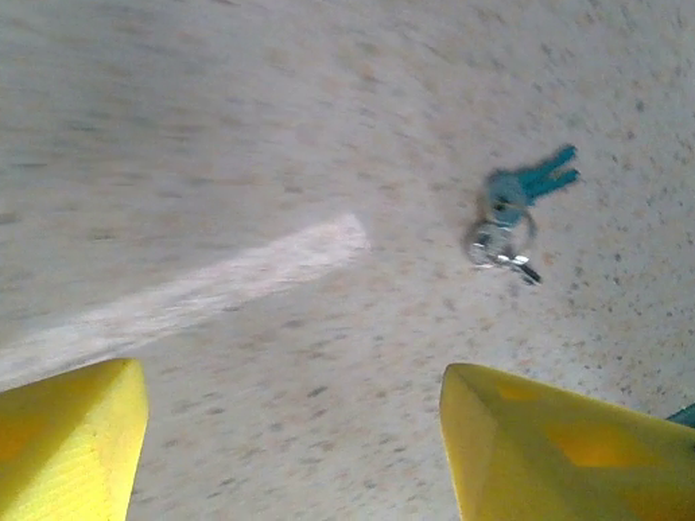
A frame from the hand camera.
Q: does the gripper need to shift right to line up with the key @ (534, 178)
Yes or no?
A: Yes.
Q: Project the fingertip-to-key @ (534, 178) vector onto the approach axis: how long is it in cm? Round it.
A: 9
